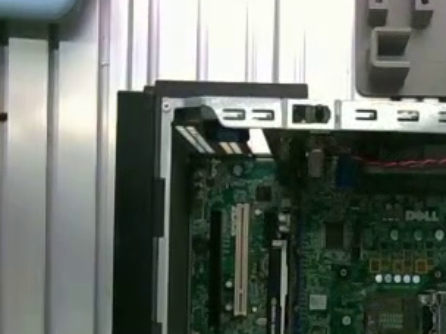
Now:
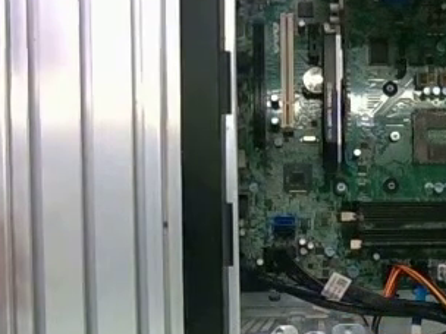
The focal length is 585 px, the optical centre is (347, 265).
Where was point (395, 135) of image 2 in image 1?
[346, 320]
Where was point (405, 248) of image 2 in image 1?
out of view
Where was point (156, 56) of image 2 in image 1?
hidden
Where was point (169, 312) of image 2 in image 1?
out of view
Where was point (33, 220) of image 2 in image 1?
out of view
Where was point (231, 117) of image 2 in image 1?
out of view
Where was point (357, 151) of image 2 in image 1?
out of view
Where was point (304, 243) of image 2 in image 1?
out of view
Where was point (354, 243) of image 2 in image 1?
out of view
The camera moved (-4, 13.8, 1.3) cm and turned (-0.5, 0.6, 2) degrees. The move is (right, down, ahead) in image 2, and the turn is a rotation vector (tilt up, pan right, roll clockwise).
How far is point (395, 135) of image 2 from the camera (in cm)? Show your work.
Same point in image 1: (346, 320)
Lens distortion: small
With the camera's turn undone = (346, 320) rotated by (0.5, -0.6, -2) degrees = (342, 315)
Parallax in y = 315 - 135 = 180 px
Pixels from centre = 315 - 265 = 50 px
Depth = (focal length · move down - pixels from centre · move ahead) / parallax = (585 · 13.8 - 50 · 1.3) / 180 = (8073 - 65) / 180 = 8008 / 180 = 44.5 cm
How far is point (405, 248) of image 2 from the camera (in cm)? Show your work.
Same point in image 1: out of view, so can't triangulate
Estimated depth ≈ 44.2 cm
